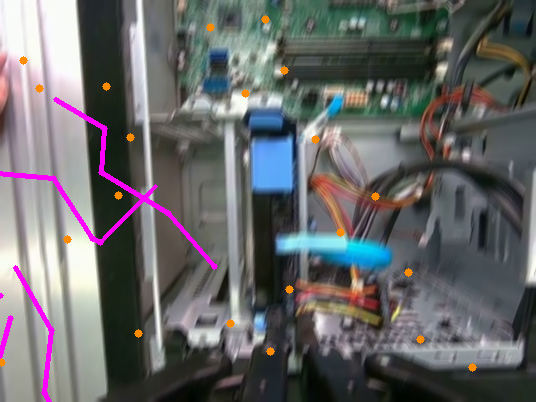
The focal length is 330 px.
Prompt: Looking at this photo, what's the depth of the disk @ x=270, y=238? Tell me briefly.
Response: The disk @ x=270, y=238 is at a depth of 17.9 cm.

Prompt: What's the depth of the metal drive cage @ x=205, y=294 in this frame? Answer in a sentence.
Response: The distance from the camera to the metal drive cage @ x=205, y=294 is 22.7 cm.

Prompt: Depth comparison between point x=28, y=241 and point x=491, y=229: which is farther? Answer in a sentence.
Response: Measured from the camera, the farther of point x=28, y=241 and point x=491, y=229 is point x=28, y=241.

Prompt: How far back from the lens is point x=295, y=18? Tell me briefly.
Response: Judging by eye, point x=295, y=18 is 29.9 cm from the camera.

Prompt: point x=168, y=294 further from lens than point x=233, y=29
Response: No.

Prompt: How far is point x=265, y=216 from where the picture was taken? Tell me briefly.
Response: The distance between the lens and point x=265, y=216 is 17.8 cm.

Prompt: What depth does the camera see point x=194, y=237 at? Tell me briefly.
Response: Point x=194, y=237 is at a depth of 33.2 cm.

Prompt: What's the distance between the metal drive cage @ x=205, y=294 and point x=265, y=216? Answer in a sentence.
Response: The 3D distance between the metal drive cage @ x=205, y=294 and point x=265, y=216 comes to 8.5 cm.

